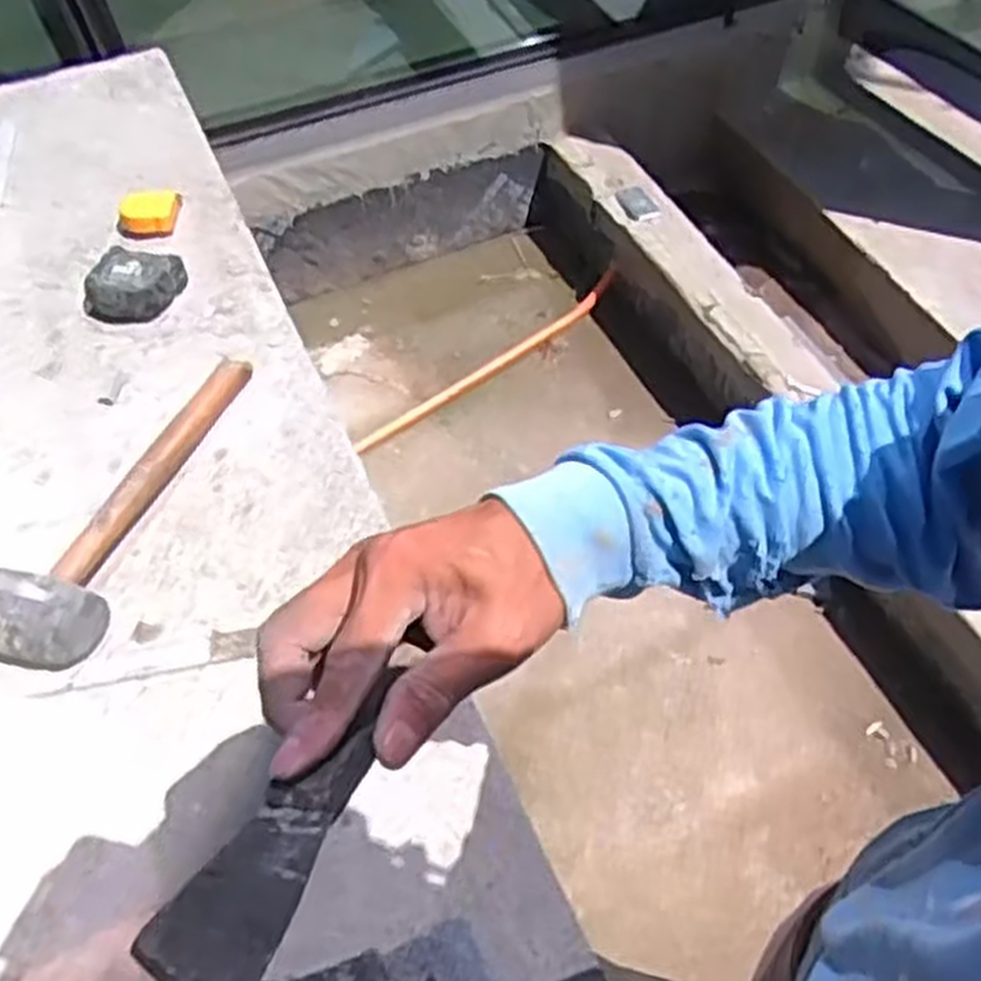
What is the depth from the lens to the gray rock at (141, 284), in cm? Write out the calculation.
Edge pixels: (83, 282), (187, 282)
Physical size across the line of sight ≈ 11.3 cm
Size in pixels = 187 − 83 = 104 px
Focal length ≈ 960 px
Distance = focal length × physical size ÷ size in pixels = 960 × 11.3 ÷ 104 = 104.3 cm
